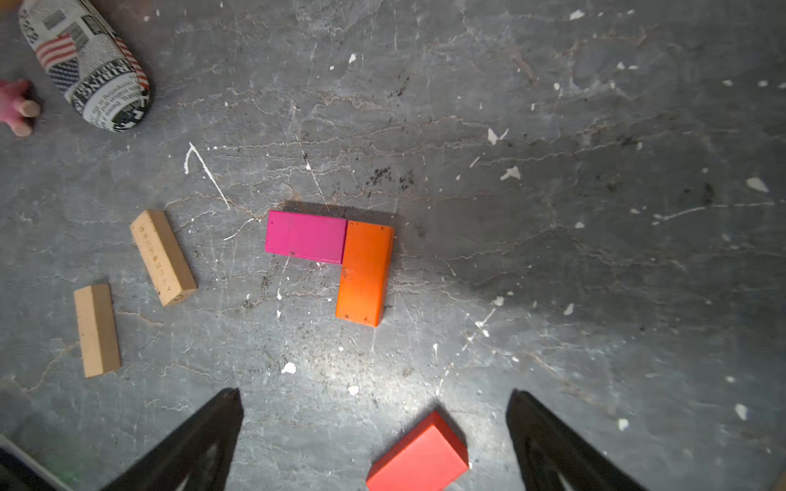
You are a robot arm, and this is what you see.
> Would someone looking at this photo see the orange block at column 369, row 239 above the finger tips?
Yes.
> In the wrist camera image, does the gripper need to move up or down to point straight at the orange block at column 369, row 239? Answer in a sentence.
Head up to aim at the orange block at column 369, row 239.
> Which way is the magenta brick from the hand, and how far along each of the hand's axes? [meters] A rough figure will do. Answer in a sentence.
Head 0.05 meters left, 0.01 meters up and 0.11 meters forward.
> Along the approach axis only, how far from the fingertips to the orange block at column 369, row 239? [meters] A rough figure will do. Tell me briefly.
Approximately 0.10 meters.
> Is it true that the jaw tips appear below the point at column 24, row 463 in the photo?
No.
